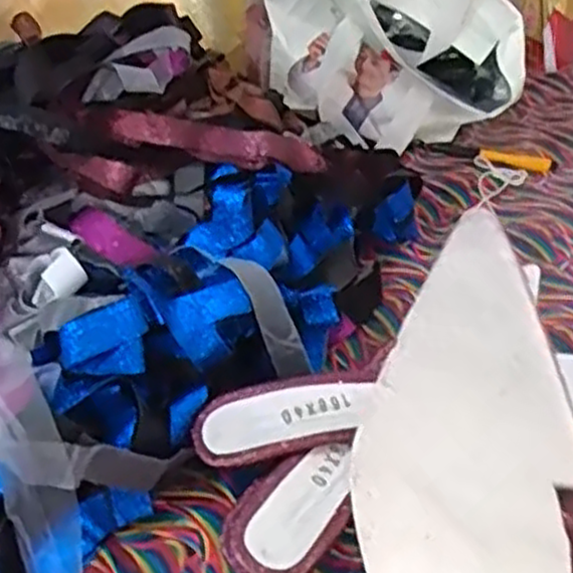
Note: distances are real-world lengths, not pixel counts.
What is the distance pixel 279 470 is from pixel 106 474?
0.334ft

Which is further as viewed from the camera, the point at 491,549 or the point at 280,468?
the point at 280,468

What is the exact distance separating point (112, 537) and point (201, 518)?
0.055 metres

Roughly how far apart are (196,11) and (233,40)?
0.175 ft

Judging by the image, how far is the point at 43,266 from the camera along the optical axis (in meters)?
0.507

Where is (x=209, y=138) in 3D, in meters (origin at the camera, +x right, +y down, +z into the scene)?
(-0.063, -0.121, 0.628)

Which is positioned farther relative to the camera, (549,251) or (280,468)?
(549,251)

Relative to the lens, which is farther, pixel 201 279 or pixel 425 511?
pixel 201 279

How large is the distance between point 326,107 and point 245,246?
328 mm

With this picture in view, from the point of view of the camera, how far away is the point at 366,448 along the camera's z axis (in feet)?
0.819

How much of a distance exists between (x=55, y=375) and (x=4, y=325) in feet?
0.220

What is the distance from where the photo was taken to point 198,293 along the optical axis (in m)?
0.505

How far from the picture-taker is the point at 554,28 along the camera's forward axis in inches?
36.28

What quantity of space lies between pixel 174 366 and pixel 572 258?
0.370 metres

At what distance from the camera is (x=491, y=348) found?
0.730ft

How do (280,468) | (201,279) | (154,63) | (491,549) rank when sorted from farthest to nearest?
(154,63) → (201,279) → (280,468) → (491,549)

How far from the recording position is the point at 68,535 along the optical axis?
444mm

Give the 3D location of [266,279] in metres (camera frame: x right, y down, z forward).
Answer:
(-0.013, -0.004, 0.510)

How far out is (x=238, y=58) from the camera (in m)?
0.878

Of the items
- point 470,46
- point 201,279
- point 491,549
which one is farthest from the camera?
point 470,46

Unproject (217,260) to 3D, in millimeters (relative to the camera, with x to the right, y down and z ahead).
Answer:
(-47, -18, 525)

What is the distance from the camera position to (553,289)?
0.630 m

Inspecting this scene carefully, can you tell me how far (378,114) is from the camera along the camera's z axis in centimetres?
83.5
